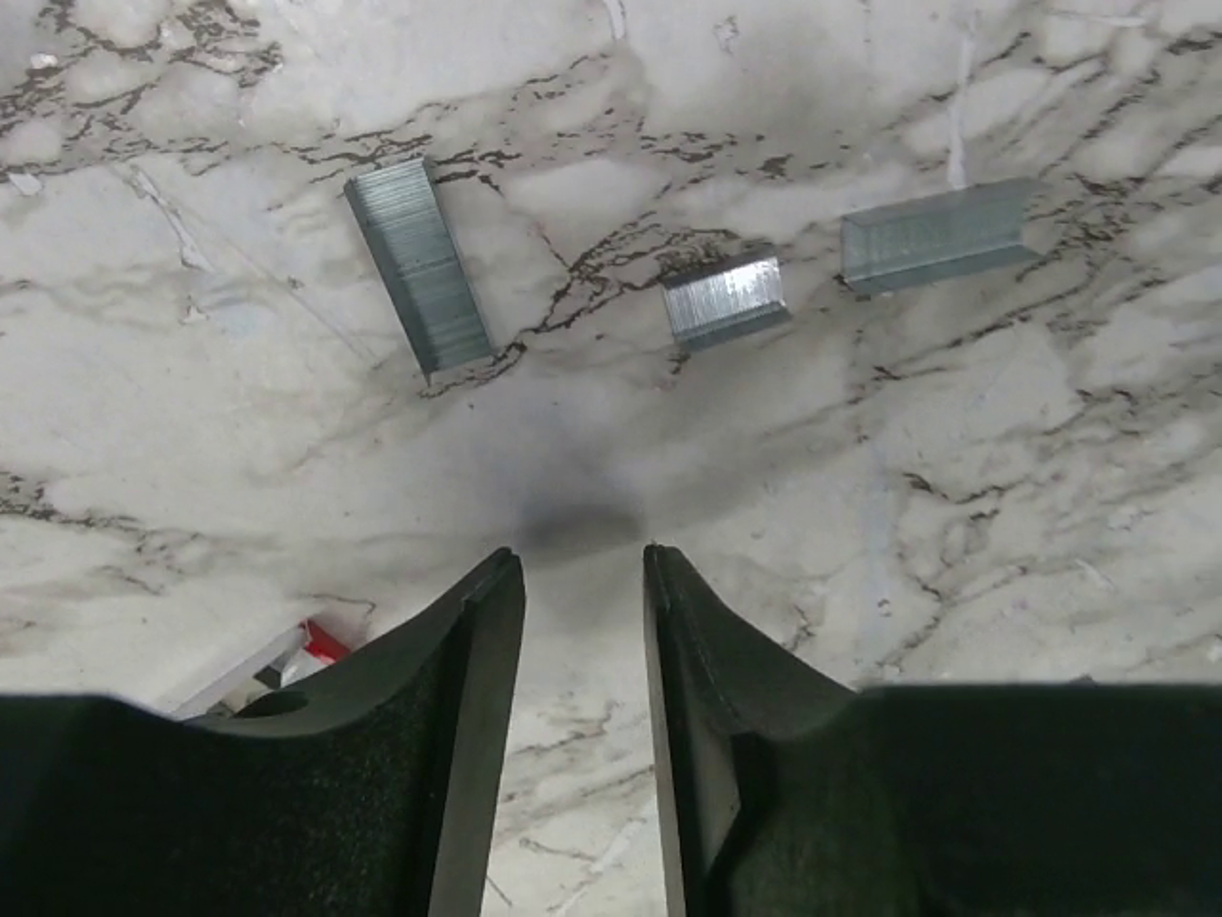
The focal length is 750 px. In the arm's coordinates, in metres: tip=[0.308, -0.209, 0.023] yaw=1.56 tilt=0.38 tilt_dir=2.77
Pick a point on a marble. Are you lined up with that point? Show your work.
Marble: pixel (957, 478)
Spot straight below the gripper: (576, 534)
Offset right in the image ≈ 0.084 m
Offset up in the image ≈ 0.007 m
Image right, in the arm's axes = (cos(yaw), sin(yaw)) = (cos(1.56), sin(1.56)) = (0.011, 1.000)
Image up, in the arm's axes = (-sin(yaw), cos(yaw)) = (-1.000, 0.011)
Move = offset right · image right + offset up · image up = 0.084 · (0.011, 1.000) + 0.007 · (-1.000, 0.011) = (-0.006, 0.084) m
Goal = tip + move = (0.308, -0.209) + (-0.006, 0.084) = (0.302, -0.125) m
Length of the move = √((-0.006)² + 0.084²) = 0.084 m
Lined up (within 0.02 m)? 0.084 ≥ 0.02, so no
